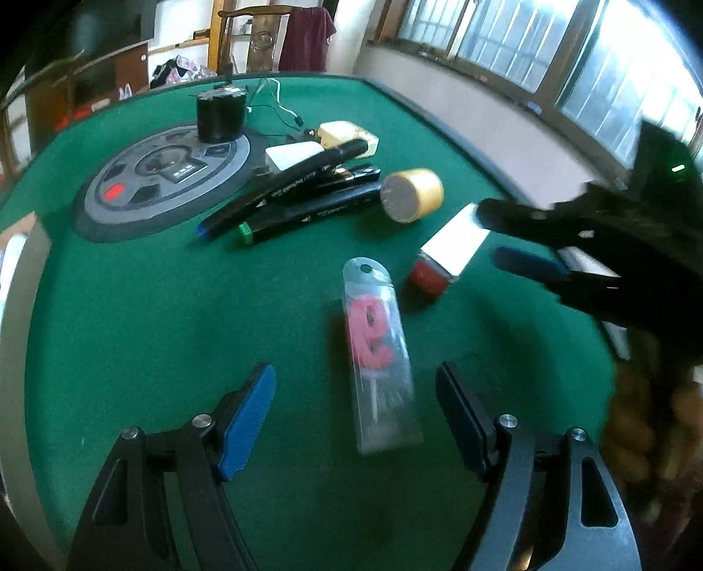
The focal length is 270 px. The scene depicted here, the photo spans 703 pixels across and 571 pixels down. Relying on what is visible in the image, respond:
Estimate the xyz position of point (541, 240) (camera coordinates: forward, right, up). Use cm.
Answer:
(10.4, 9.0, 2.7)

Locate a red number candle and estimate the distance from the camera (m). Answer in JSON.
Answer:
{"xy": [374, 347], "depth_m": 0.130}

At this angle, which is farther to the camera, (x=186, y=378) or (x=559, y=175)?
(x=559, y=175)

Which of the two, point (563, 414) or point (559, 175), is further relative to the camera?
point (559, 175)

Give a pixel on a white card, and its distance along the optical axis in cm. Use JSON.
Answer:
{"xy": [292, 156], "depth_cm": 19.6}

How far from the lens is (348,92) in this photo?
0.420 meters

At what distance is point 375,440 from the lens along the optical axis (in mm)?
115

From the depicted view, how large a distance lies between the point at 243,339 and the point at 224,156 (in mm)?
195

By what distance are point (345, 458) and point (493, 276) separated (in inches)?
6.98

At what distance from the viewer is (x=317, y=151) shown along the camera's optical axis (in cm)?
20.8

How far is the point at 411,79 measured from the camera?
1131mm

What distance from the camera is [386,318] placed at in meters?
0.139

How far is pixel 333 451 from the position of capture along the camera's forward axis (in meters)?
0.112

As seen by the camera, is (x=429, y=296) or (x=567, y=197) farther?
(x=567, y=197)

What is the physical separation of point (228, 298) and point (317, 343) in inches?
2.27

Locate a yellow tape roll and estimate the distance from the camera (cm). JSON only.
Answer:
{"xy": [411, 196], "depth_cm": 17.9}

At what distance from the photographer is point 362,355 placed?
128 mm

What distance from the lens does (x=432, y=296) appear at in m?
0.175

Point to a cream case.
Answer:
[346,135]

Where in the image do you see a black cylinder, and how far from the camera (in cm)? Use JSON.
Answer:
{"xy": [222, 114], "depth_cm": 20.5}

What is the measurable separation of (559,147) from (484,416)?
1094 mm

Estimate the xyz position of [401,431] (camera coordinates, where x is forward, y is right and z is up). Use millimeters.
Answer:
(119, 24, -65)

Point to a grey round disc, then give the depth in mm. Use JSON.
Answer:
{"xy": [163, 176], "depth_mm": 187}
